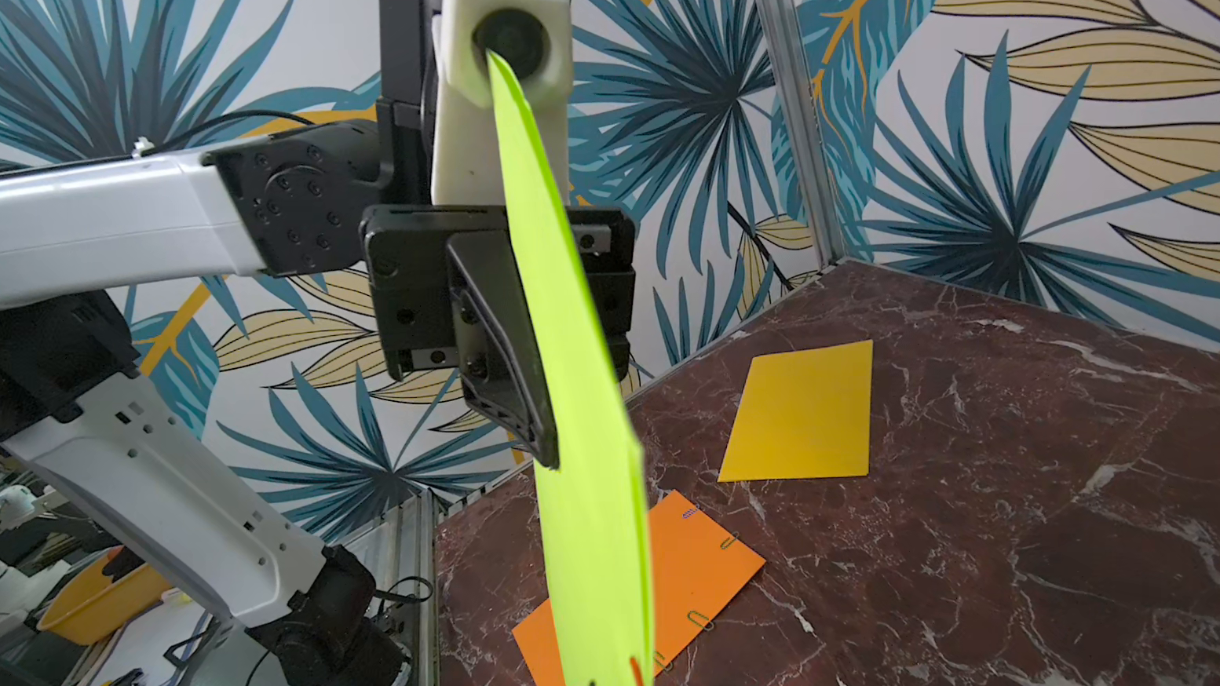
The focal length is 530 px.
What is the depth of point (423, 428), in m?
0.759
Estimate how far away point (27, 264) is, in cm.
27.3
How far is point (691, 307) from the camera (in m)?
0.841
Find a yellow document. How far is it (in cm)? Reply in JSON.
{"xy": [803, 408], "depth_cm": 59.2}
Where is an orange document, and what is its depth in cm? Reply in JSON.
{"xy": [703, 562], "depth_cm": 48.5}
